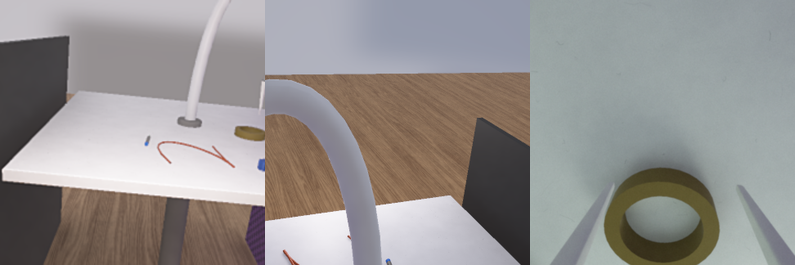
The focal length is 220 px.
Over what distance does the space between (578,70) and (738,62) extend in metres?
0.13

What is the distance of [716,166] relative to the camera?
0.656 ft

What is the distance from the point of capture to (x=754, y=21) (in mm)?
159

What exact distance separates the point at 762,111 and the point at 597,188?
0.546 ft

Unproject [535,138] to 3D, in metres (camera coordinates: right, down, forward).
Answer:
(-0.113, 0.005, 0.201)

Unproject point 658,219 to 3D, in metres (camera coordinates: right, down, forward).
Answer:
(-0.004, 0.088, 0.224)

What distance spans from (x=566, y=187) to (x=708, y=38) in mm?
185

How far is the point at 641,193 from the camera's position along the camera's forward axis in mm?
186

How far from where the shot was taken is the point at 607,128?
0.634ft

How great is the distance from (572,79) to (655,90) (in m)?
0.07

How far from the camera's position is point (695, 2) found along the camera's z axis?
157 mm

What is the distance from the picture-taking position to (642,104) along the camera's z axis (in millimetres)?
185

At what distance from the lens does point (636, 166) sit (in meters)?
0.20

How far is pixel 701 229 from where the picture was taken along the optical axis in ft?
0.69

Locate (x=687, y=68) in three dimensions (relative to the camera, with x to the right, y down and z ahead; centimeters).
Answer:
(2.0, -5.0, 17.3)

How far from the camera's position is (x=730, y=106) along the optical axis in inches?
7.12
